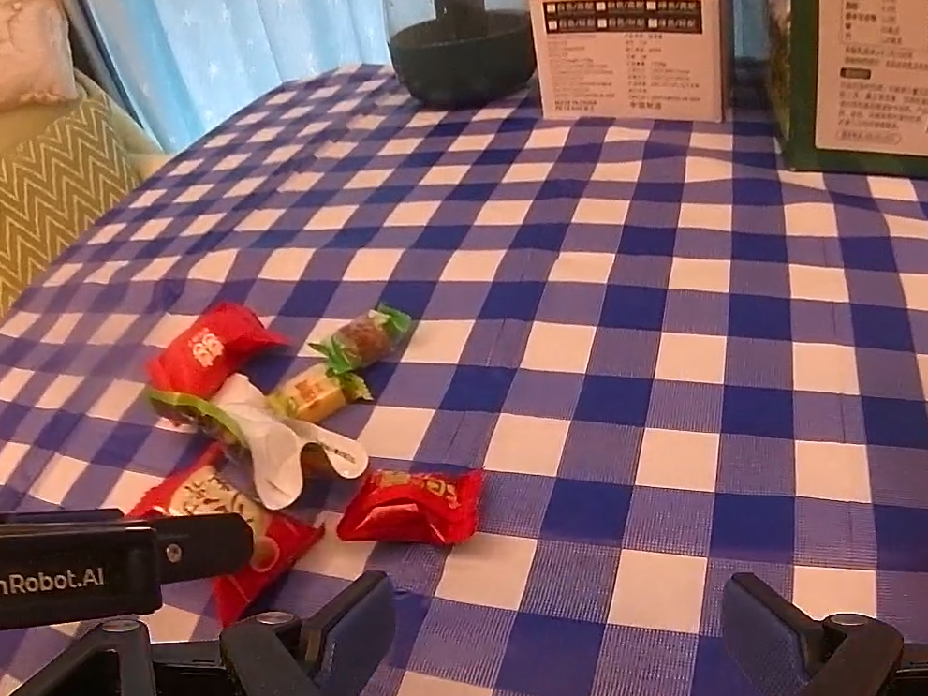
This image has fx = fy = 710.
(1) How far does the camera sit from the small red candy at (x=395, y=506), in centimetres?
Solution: 22.8 centimetres.
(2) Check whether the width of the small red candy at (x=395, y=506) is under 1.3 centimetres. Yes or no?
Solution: No
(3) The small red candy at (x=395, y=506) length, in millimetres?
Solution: I'd say 44 millimetres.
